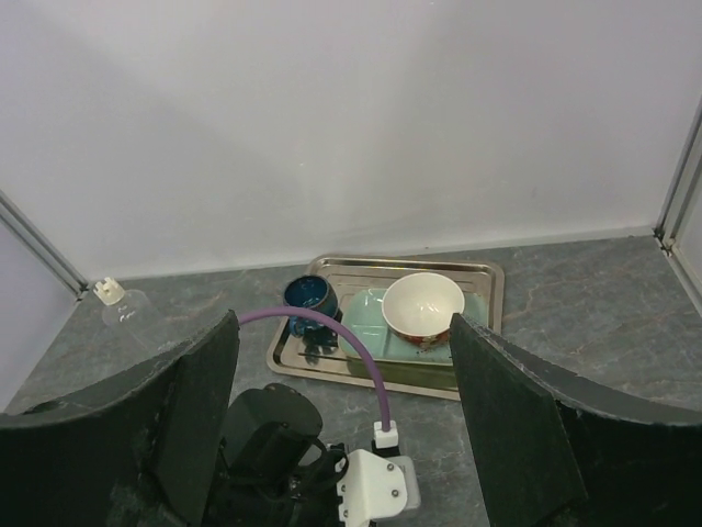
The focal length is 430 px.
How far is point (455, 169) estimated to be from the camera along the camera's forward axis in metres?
0.69

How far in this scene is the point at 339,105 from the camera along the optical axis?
2.100 ft

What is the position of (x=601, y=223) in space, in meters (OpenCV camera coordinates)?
(0.438, -0.071, 0.737)

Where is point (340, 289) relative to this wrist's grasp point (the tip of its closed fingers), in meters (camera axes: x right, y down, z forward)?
(-0.013, 0.023, 0.612)

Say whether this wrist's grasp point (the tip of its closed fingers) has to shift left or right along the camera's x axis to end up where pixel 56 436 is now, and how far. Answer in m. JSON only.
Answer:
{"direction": "left", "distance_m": 0.037}

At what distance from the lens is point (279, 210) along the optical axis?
2.587 ft

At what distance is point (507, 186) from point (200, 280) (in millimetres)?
611

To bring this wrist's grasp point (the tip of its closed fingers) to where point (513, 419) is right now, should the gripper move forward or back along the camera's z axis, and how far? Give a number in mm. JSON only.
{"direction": "back", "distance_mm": 57}

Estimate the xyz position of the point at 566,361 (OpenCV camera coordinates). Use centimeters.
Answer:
(29.2, 13.1, 57.2)

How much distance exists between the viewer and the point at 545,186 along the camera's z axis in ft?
2.29

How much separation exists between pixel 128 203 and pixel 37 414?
0.84 metres

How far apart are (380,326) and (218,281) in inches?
14.58

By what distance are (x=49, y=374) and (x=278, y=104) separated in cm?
63.9

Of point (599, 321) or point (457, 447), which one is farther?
point (599, 321)

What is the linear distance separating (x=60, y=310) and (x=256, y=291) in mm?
490

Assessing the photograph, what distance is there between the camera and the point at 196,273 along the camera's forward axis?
890 mm

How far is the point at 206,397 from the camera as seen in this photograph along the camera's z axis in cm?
11.4

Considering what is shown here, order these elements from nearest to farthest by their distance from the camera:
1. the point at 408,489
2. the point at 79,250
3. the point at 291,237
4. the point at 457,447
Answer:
the point at 408,489, the point at 457,447, the point at 291,237, the point at 79,250

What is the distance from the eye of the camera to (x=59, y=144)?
73.3 cm

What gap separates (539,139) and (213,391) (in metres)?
0.66

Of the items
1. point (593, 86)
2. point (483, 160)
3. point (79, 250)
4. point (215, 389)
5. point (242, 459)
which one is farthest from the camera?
point (79, 250)

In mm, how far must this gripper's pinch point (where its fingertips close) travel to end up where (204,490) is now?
65

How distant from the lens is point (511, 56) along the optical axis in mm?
568

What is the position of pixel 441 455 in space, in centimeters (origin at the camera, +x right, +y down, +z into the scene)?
(11.4, 23.4, 52.3)

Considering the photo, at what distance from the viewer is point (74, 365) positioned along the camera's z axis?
2.564ft

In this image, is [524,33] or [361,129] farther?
[361,129]
